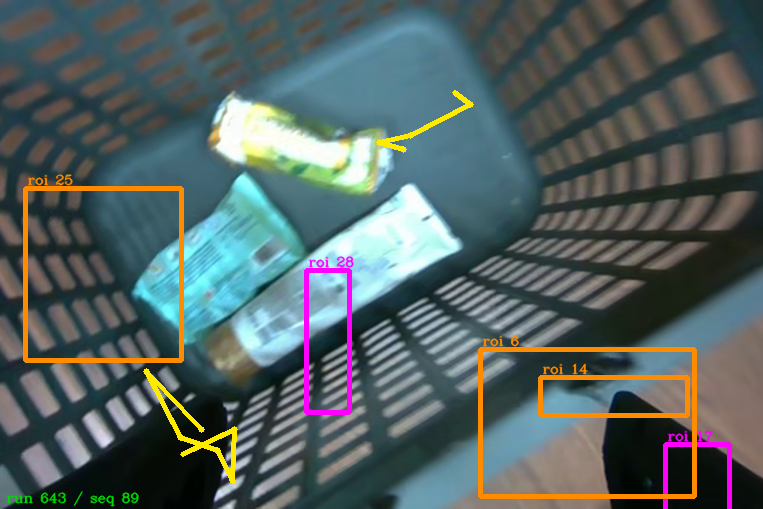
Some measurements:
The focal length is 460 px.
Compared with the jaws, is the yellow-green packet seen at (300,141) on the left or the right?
Left

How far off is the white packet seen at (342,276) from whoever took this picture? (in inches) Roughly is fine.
15 inches

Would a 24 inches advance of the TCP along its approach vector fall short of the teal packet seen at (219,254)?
No

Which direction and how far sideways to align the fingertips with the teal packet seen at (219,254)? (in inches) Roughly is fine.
Left 6 inches

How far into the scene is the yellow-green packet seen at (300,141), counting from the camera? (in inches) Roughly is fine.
14 inches

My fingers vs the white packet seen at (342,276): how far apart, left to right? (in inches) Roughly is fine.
Left 2 inches

